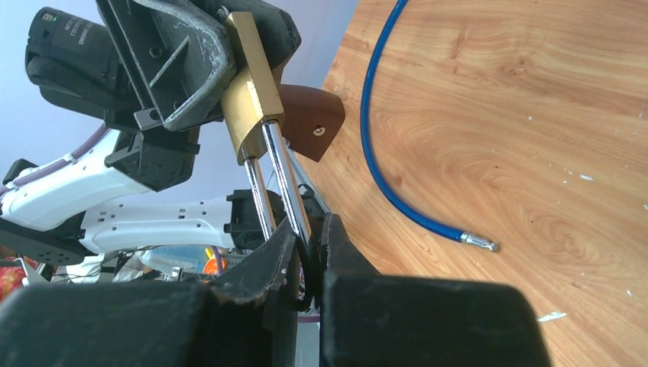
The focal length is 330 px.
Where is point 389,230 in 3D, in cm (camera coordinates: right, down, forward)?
(8.3, 5.9, 39.9)

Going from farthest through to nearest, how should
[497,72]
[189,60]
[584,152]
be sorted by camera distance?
[497,72] → [584,152] → [189,60]

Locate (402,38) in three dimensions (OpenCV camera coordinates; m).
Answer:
(0.118, -0.206, 0.471)

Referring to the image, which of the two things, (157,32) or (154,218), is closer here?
(157,32)

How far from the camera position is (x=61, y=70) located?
22.9 cm

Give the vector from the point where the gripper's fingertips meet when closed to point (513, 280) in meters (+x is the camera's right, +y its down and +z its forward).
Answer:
(0.160, 0.061, 0.111)

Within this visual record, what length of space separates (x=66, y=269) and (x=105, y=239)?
1.291ft

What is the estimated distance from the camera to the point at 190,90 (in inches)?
6.09

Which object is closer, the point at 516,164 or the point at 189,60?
the point at 189,60

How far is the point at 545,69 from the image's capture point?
0.278 metres

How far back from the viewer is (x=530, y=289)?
0.248 metres

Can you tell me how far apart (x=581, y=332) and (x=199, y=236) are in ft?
1.336

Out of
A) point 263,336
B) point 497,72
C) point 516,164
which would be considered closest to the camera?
point 263,336

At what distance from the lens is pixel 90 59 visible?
9.09 inches

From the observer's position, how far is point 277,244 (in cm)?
10.3

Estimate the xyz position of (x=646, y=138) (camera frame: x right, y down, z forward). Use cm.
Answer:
(21.0, -2.8, 21.0)

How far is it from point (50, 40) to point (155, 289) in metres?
0.276

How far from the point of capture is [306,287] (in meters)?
0.112

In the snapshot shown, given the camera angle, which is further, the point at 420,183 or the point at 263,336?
the point at 420,183

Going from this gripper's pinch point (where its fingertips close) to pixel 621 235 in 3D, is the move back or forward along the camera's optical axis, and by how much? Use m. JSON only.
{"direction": "forward", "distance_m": 0.060}

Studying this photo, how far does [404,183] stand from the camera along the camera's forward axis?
39.6cm

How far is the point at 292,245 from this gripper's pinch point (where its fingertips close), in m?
0.043

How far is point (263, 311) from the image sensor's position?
0.062 metres

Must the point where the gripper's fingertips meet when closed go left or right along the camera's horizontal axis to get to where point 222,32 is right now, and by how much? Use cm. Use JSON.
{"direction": "left", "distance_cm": 2.8}

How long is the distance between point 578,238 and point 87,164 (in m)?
0.428

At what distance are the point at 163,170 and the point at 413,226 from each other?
0.868 ft

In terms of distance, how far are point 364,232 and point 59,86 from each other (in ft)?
1.148
